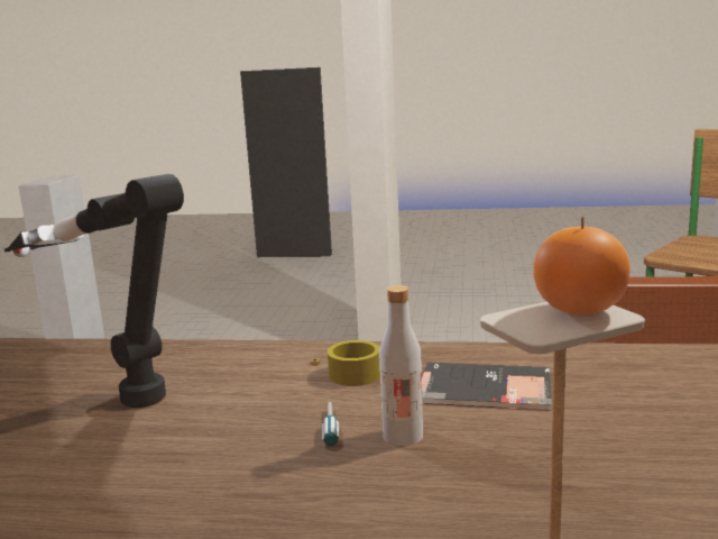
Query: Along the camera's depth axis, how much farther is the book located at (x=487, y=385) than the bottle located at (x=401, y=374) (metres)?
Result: approximately 0.186 metres
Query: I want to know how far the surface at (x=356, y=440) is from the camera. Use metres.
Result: approximately 1.093 metres
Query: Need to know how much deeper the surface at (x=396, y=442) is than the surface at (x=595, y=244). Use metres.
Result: approximately 0.461 metres
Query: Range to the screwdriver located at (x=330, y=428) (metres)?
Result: approximately 1.087 metres
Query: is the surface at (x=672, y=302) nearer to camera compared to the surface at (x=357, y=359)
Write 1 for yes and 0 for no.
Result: 0
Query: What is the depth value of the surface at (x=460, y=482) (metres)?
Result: approximately 0.973 metres
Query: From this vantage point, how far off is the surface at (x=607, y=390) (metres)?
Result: approximately 1.213 metres
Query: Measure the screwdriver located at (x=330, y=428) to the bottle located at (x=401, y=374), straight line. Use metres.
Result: approximately 0.141 metres
